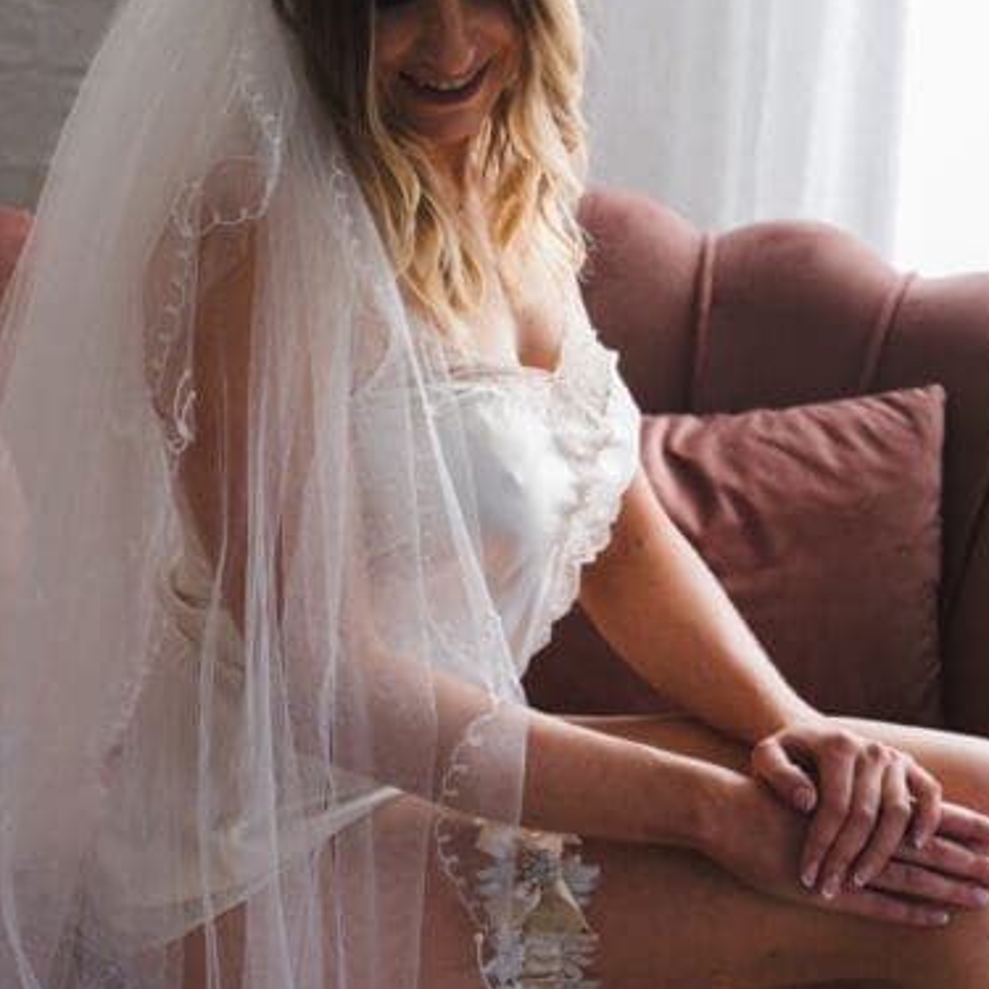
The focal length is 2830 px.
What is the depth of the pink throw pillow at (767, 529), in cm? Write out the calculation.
Edge pixels: (526, 677), (941, 674)
True size: about 33.4 cm
Size in the image = sqrt((941 - 526)^2 + (677 - 674)^2) = 415 px
Distance = focal length * true size / size in the image = 2830 * 33.4 / 415 = 227.8 cm
